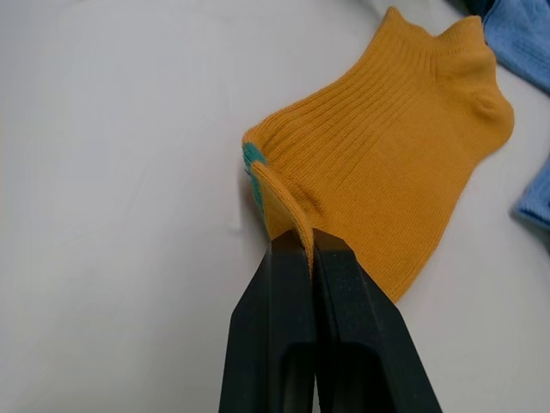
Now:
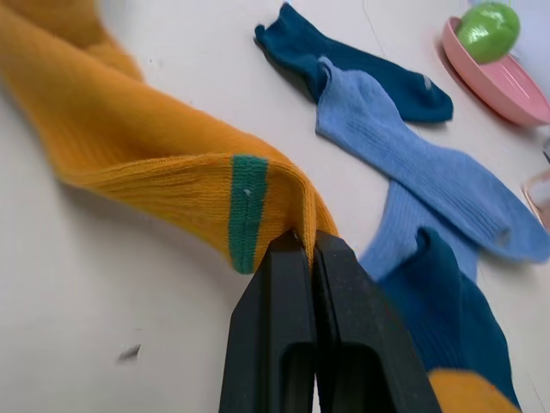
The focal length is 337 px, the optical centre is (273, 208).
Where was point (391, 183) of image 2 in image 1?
out of view
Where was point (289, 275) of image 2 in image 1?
on the gripper
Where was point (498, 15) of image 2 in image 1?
out of view
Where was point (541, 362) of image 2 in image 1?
out of view
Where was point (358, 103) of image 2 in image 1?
[525, 21]
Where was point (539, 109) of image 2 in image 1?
out of view
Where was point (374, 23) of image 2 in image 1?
out of view
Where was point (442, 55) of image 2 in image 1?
out of view
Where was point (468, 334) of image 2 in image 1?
out of view
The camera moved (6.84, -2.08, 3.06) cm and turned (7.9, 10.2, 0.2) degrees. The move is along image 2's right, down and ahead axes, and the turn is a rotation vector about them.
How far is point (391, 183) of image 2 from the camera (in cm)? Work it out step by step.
In image 1: out of view, so can't triangulate
Depth by eye ≈ 22.8 cm
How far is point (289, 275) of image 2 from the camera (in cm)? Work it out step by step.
In image 1: it moves with the camera, so can't triangulate
Depth by eye ≈ 6.9 cm
